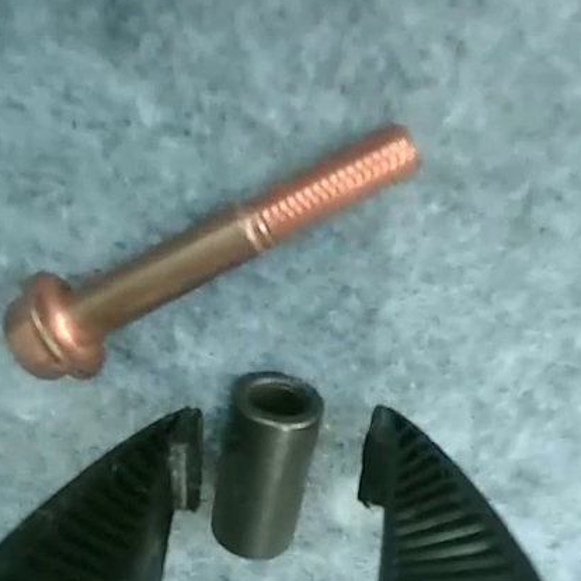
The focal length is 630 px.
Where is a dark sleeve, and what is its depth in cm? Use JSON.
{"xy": [268, 463], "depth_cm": 11.2}
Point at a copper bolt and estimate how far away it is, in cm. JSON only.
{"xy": [197, 257], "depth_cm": 10.5}
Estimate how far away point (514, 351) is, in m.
0.12
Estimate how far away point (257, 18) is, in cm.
9.7
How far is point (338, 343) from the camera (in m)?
0.12
